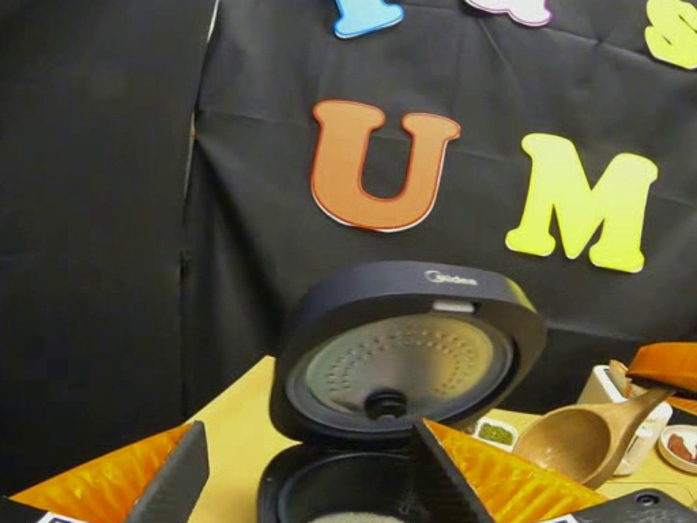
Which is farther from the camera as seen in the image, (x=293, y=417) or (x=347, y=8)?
(x=347, y=8)

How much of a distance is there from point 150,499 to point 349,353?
0.849 ft

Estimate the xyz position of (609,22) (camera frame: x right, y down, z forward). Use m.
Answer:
(0.628, -0.624, 0.735)

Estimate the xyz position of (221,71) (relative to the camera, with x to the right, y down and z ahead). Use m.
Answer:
(-0.300, -0.510, 0.907)

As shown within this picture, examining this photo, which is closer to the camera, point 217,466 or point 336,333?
point 336,333

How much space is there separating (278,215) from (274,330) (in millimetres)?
300

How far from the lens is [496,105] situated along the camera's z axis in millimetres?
842

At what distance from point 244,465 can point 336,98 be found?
32.64 inches

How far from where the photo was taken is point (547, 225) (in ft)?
2.818

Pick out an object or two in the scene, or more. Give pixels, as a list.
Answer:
- wooden spoon [581, 440]

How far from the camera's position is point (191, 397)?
1.053 meters

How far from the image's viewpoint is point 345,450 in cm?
40.8

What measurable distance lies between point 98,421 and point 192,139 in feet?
2.612

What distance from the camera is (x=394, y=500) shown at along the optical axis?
1.348 ft

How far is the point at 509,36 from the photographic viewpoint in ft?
2.635

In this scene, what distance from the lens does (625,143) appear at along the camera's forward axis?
79.4cm

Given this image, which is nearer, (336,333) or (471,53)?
(336,333)

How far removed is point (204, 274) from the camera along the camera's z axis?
3.277 feet
